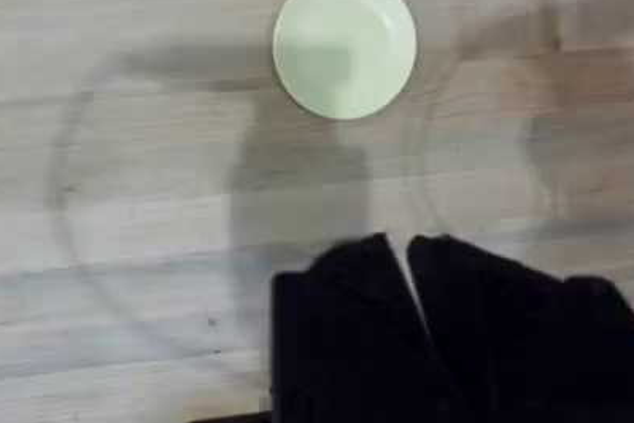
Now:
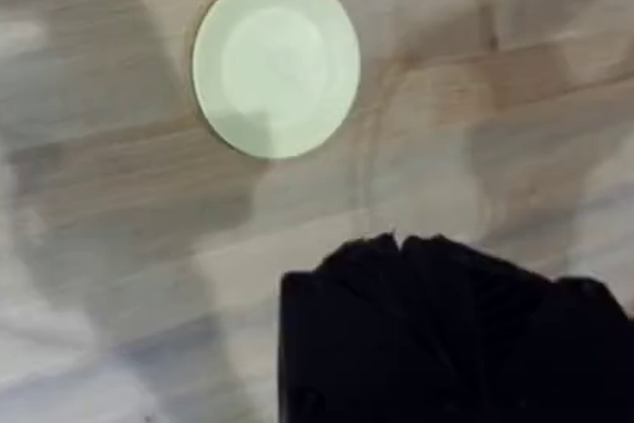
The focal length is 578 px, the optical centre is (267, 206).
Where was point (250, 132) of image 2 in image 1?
[315, 96]
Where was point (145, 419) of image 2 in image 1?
[208, 321]
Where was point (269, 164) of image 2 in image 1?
[331, 123]
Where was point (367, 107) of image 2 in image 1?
[424, 87]
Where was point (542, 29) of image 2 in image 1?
[611, 34]
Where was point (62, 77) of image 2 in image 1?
[179, 38]
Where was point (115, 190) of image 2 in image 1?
[206, 127]
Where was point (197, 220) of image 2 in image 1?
[267, 161]
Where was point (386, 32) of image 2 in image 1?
[446, 25]
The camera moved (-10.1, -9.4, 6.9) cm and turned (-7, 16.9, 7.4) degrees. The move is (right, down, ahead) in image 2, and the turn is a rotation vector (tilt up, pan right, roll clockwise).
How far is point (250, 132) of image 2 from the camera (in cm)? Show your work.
In image 1: (315, 96)
Lens distortion: small
Without the rotation = (315, 96) rotated by (7, -16.9, -7.4) degrees = (121, 23)
Shift in x = 121 - 250 = -129 px
Pixels from centre = 121 - 267 = -146 px
Depth = (focal length · move right - pixels from centre · move ahead) / shift = (578 · (-10.1) - (-146) · 6.9) / (-129) = (-5837.8 - (-1007.4)) / (-129) = -4830.4 / (-129) = 37.4 cm
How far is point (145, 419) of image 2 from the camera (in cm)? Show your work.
In image 1: (208, 321)
Lens distortion: small
Without the rotation = (208, 321) rotated by (7, -16.9, -7.4) degrees = (40, 273)
Shift in y = 273 - 419 = -146 px
Pixels from centre = 273 - 206 = 67 px
Depth = (focal length · move down - pixels from centre · move ahead) / shift = (578 · (-9.4) - 67 · 6.9) / (-146) = (-5433.2 - 462.3) / (-146) = -5895.5 / (-146) = 40.4 cm
